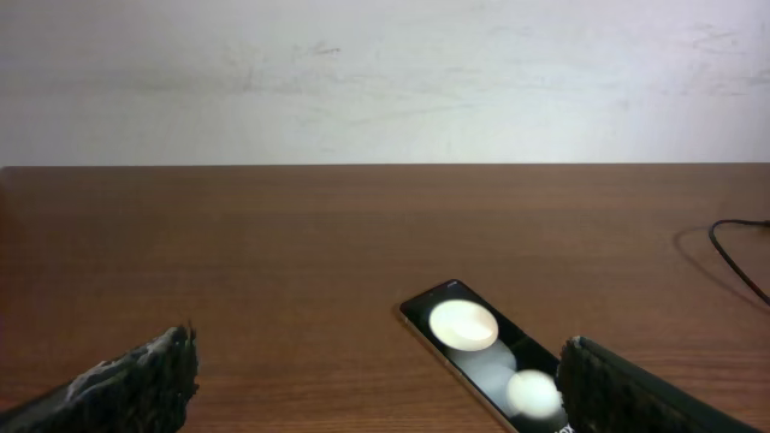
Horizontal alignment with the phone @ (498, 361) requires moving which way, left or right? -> Right.
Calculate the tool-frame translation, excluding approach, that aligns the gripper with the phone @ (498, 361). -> Right 3.4 in, down 6.3 in.
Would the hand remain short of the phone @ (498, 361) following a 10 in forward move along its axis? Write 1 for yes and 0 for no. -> 0
